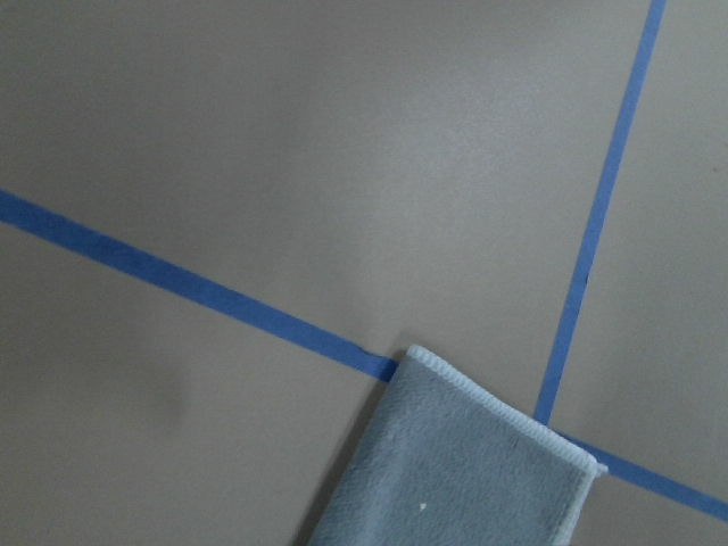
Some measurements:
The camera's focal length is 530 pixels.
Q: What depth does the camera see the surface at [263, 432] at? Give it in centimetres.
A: About 20.9 centimetres.
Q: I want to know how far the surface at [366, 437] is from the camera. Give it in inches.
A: About 8.8 inches.
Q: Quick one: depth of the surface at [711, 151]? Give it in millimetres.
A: About 316 millimetres.
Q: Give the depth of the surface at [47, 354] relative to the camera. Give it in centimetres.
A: About 18.4 centimetres.
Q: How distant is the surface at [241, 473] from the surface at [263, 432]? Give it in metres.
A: About 0.017 metres.
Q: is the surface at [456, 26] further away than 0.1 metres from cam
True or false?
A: True.
